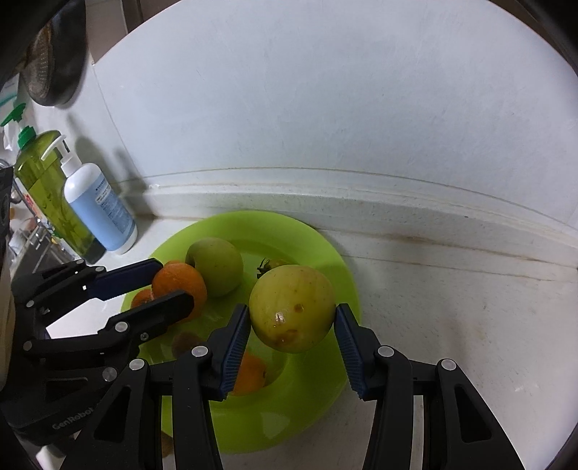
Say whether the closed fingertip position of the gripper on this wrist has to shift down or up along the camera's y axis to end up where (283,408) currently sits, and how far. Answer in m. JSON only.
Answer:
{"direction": "down", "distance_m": 0.067}

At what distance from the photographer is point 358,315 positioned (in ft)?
0.48

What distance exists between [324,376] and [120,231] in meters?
0.28

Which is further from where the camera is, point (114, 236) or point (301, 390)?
point (114, 236)

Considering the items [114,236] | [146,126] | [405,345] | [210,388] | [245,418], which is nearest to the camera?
[210,388]

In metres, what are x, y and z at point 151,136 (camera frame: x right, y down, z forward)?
(-0.159, -0.126, 0.191)

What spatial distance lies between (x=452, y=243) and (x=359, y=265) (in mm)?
111

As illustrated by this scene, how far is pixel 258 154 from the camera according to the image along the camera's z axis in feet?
0.63

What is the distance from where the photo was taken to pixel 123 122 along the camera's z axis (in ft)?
0.57

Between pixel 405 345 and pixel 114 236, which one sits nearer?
pixel 405 345

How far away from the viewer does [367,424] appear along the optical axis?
114mm

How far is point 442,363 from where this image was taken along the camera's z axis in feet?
0.20

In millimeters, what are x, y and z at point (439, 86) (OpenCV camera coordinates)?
(104, -115, 100)

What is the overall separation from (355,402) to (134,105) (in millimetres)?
341

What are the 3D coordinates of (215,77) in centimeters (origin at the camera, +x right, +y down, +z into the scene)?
(-6.2, -14.0, 13.4)

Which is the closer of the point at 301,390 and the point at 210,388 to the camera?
the point at 210,388

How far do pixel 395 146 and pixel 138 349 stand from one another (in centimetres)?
21.7

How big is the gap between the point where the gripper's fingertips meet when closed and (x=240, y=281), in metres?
0.07

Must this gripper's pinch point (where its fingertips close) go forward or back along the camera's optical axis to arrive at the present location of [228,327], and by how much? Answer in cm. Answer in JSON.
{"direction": "back", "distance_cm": 3.5}

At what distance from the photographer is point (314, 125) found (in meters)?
0.16

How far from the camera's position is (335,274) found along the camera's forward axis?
0.17m

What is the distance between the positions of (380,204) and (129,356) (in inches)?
8.23

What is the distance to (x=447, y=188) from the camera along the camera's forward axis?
163mm

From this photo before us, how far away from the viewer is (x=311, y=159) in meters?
0.18

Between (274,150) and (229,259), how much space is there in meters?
0.10

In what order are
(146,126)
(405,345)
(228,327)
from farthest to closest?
(146,126)
(405,345)
(228,327)

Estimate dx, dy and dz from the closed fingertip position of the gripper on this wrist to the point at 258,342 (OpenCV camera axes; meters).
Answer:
(-0.027, 0.036, 0.031)
